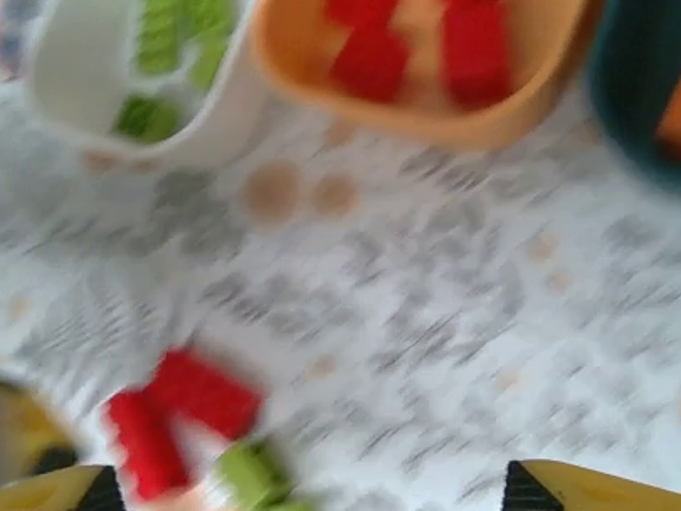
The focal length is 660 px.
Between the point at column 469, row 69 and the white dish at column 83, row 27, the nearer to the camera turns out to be the point at column 469, row 69.
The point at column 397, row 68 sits 364 mm from the camera.
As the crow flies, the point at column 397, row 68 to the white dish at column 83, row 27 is 228 mm.
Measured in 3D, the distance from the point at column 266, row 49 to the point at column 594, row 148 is 175 mm.
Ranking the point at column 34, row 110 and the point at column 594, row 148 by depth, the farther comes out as the point at column 34, row 110.
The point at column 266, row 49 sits 344 mm from the camera.
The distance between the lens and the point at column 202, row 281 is 404 mm.
